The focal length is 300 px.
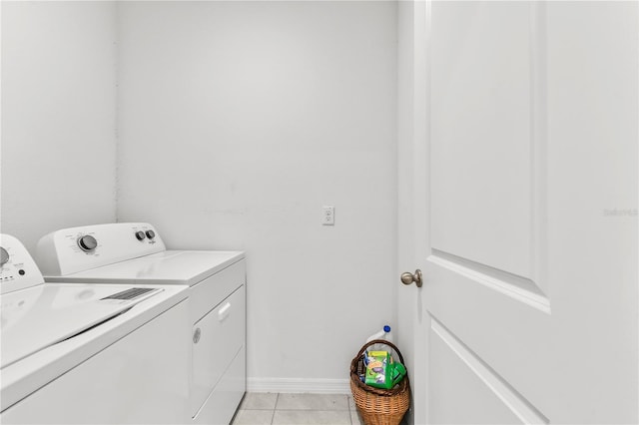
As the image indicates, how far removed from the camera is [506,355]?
565 mm

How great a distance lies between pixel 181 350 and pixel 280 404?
928 millimetres

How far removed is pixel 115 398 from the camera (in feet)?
2.22

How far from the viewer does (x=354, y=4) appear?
177cm

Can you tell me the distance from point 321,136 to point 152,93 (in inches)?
41.1

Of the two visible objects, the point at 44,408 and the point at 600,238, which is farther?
the point at 44,408

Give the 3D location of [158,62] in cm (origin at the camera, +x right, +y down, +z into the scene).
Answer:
(-96, -90, 181)

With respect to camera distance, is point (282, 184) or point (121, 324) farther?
point (282, 184)

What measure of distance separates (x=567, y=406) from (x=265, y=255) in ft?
4.99

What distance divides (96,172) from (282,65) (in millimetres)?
1201

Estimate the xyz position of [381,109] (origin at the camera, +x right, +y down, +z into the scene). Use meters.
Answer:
(0.37, -0.61, 1.78)

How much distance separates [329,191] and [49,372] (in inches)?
56.3

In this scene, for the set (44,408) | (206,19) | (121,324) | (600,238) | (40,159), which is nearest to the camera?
(600,238)

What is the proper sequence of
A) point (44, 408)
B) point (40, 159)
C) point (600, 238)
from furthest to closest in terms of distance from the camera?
point (40, 159) > point (44, 408) > point (600, 238)

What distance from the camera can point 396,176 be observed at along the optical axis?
1784 mm

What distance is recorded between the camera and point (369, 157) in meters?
1.79

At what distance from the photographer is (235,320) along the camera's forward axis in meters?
1.55

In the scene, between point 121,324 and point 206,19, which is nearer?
point 121,324

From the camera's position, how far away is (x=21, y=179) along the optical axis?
128cm

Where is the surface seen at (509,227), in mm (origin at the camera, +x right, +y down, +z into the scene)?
(352, 29, 561)

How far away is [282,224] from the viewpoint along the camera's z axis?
70.7 inches

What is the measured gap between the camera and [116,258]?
1405 mm

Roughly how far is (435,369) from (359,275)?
2.97 ft
